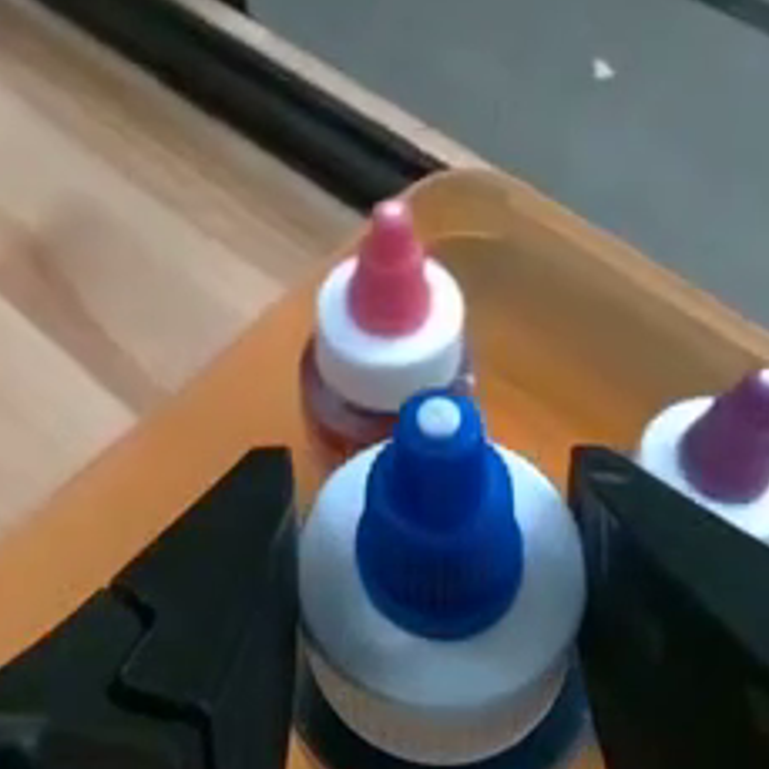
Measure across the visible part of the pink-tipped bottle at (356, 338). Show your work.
Actual size ≈ 3.4 cm
Opposite edges: (300, 374), (450, 278)
Size in the image = √((450 - 300)² + (374 - 278)²) = 178 px
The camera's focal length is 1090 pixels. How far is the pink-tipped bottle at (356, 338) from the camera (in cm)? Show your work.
Distance from the camera = focal length × actual size / size in the image = 1090 × 3.4 / 178 = 20.8 cm
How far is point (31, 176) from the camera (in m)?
0.351
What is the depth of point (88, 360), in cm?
30.7
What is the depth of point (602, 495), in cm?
9.2
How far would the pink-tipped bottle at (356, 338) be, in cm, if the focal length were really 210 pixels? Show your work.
Distance from the camera = focal length × actual size / size in the image = 210 × 3.4 / 178 = 4.0 cm
